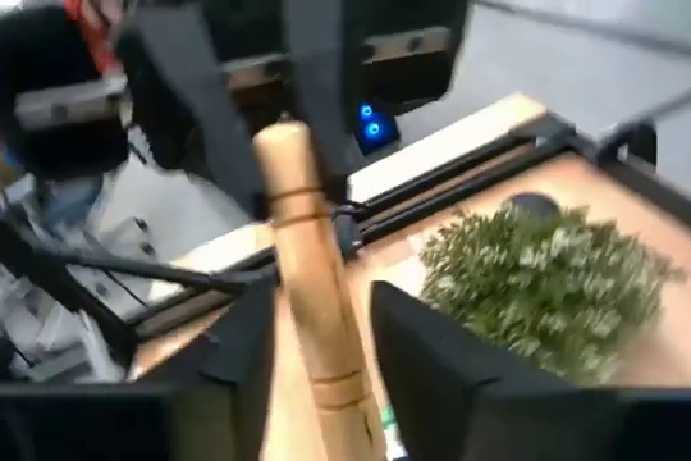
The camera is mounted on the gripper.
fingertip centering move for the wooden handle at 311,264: 0.005 m left and 0.012 m up
